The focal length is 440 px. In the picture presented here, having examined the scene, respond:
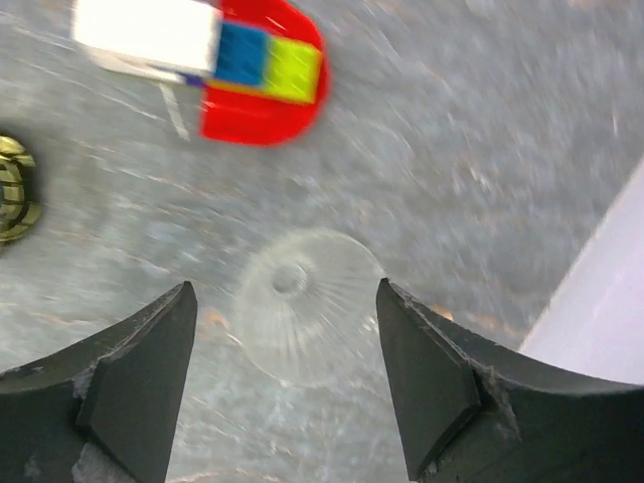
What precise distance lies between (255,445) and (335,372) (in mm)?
88

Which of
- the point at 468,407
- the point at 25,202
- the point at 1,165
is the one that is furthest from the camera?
the point at 25,202

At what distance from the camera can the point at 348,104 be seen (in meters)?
0.33

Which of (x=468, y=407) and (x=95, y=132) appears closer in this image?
(x=468, y=407)

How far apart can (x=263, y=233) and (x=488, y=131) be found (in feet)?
0.67

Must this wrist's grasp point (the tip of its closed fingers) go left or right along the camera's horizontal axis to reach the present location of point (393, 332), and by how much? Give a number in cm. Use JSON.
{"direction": "right", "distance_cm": 3.3}

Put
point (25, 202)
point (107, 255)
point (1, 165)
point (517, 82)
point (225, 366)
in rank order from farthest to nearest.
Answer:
point (517, 82)
point (225, 366)
point (107, 255)
point (25, 202)
point (1, 165)

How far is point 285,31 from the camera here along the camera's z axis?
0.902ft

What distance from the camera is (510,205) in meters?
0.38

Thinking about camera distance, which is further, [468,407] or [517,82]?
[517,82]

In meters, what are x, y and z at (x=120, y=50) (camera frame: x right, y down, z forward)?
(-0.101, -0.096, 0.210)

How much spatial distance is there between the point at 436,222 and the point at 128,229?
240mm

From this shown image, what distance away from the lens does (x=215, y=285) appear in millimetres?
321

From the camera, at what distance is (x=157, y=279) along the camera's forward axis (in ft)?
1.01

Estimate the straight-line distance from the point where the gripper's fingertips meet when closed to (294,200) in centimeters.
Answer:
18.5

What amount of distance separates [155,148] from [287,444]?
0.26 m

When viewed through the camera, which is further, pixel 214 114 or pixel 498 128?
pixel 498 128

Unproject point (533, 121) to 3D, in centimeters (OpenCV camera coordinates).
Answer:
(17.7, -10.1, 37.7)

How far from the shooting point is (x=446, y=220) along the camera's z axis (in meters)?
0.37

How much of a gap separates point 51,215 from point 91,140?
5.8cm

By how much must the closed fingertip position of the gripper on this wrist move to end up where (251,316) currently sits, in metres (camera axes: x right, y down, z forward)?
(-0.043, 0.041, 0.184)

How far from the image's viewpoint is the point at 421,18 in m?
0.33

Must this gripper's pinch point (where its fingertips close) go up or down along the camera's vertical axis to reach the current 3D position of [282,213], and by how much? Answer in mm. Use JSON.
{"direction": "up", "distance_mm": 38}

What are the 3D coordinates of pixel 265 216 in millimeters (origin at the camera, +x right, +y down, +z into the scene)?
(-43, -18, 323)

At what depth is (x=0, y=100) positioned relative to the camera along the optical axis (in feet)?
0.86

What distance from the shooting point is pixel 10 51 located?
0.26 meters

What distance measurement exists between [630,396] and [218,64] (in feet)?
0.81
